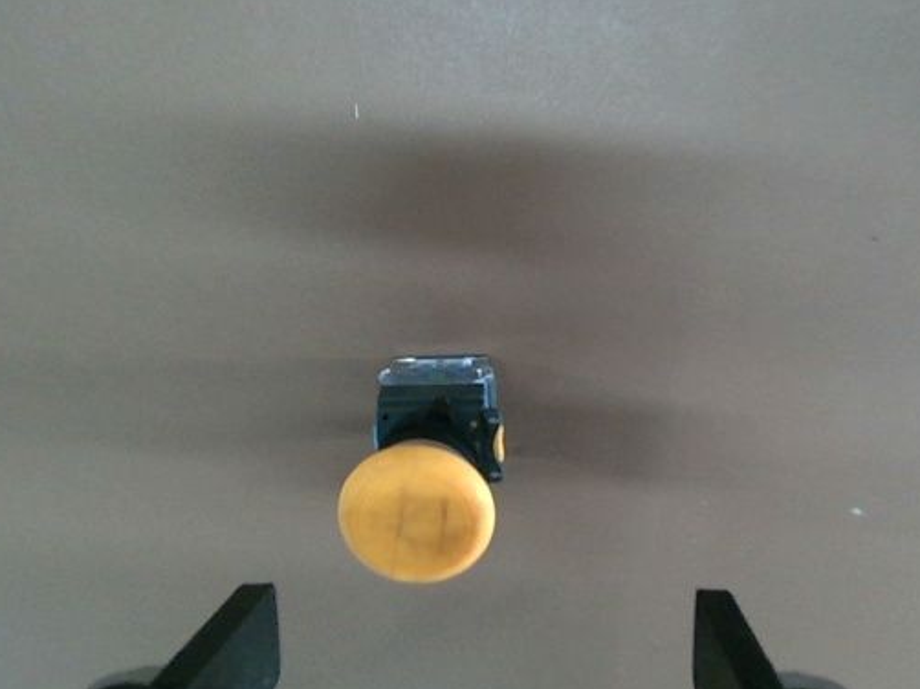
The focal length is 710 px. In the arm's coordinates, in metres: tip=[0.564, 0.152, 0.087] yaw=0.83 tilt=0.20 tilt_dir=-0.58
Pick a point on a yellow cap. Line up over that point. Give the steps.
Yellow cap: at (415, 510)
Going straight down, the gripper lands at: (496, 489)
Gap right in the image ~ -0.019 m
Gap up in the image ~ 0.016 m (as if seen from straight overhead; perspective puts the point's pixel below the landing spot)
Image right, in the arm's axes = (cos(yaw), sin(yaw)) = (cos(0.83), sin(0.83)) = (0.675, 0.738)
Image up, in the arm's axes = (-sin(yaw), cos(yaw)) = (-0.738, 0.675)
Move = gap right * image right + gap up * image up = -0.019 * (0.675, 0.738) + 0.016 * (-0.738, 0.675) = (-0.025, -0.003) m
New position = tip + move = (0.564, 0.152) + (-0.025, -0.003) = (0.539, 0.149) m
Distance to move = sqrt((-0.025)**2 + (-0.003)**2) = 0.025 m
Lined up to begin with (within 0.02 m)? 0.025 >= 0.02, so no
